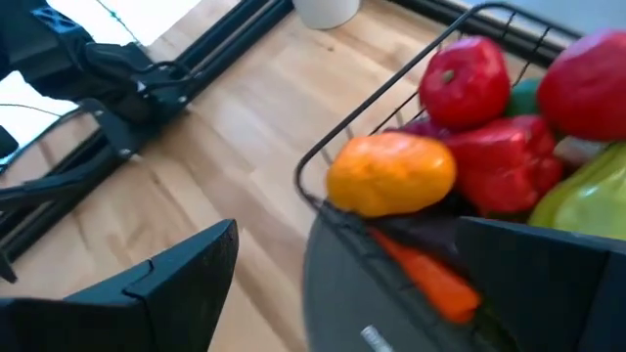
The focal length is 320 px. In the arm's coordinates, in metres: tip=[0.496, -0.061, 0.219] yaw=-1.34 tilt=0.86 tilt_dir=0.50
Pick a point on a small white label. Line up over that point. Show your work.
Small white label: pixel (370, 333)
Where the gripper would land: (397, 296)
Offset right in the picture: about -0.027 m
Offset up in the picture: about -0.033 m
Picture right, in the arm's axes = (cos(yaw), sin(yaw)) = (cos(-1.34), sin(-1.34)) = (0.229, -0.973)
Picture up, in the arm's axes = (-sin(yaw), cos(yaw)) = (0.973, 0.229)
Move = offset right * picture right + offset up * picture up = -0.027 * (0.229, -0.973) + (-0.033) * (0.973, 0.229) = (-0.038, 0.019) m
New position = tip + move = (0.496, -0.061) + (-0.038, 0.019) = (0.458, -0.042) m
Distance to move = sqrt((-0.038)^2 + 0.019^2) = 0.042 m
Already lined up (within 0.02 m)? 0.042 >= 0.02, so no
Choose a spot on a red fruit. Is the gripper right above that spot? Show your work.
Red fruit: pixel (464, 91)
Where the gripper would land: (397, 296)
Offset right in the picture: about 0.070 m
Offset up in the picture: about 0.123 m
Picture right, in the arm's axes = (cos(yaw), sin(yaw)) = (cos(-1.34), sin(-1.34)) = (0.229, -0.973)
Picture up, in the arm's axes = (-sin(yaw), cos(yaw)) = (0.973, 0.229)
Move = offset right * picture right + offset up * picture up = 0.070 * (0.229, -0.973) + 0.123 * (0.973, 0.229) = (0.136, -0.040) m
New position = tip + move = (0.496, -0.061) + (0.136, -0.040) = (0.632, -0.101) m
Distance to move = sqrt(0.136^2 + (-0.040)^2) = 0.142 m
Lined up (within 0.02 m)? 0.142 >= 0.02, so no
